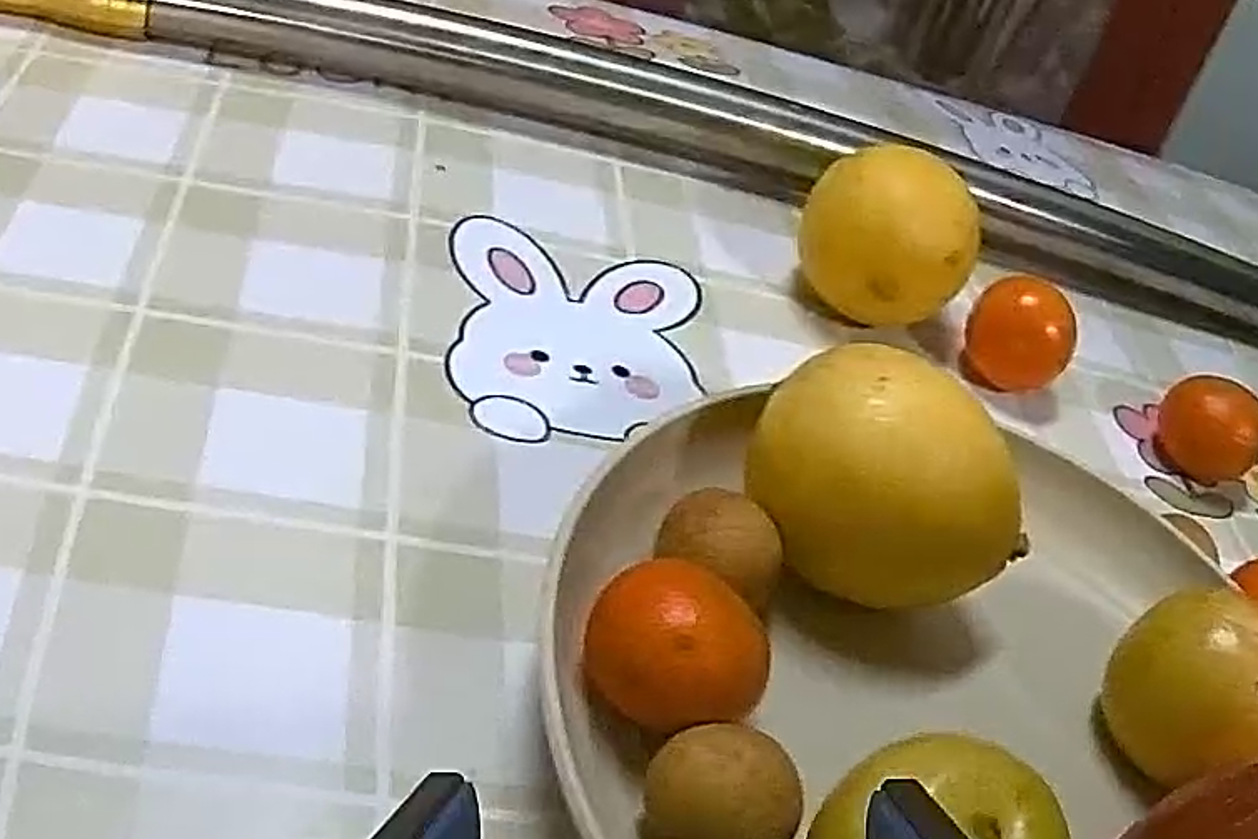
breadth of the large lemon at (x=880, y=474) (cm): 5
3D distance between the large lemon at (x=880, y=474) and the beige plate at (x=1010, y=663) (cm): 7
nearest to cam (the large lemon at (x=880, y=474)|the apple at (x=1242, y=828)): apple
